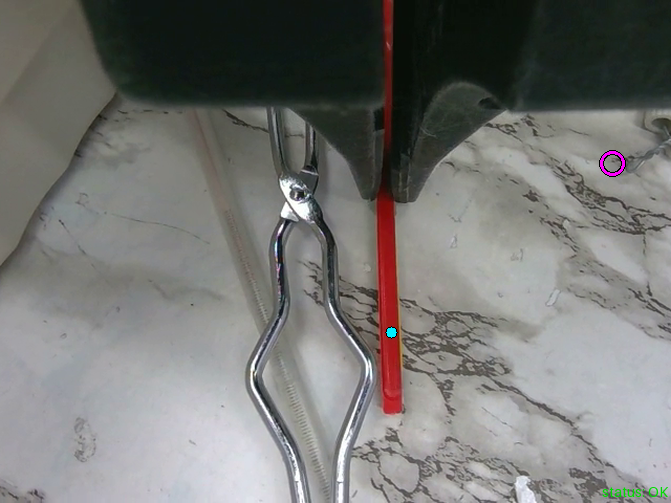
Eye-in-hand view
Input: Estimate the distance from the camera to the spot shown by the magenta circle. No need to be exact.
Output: 6 inches
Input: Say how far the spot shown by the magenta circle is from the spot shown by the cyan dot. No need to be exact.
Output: 4 inches
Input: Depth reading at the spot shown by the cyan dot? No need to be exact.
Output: 5 inches
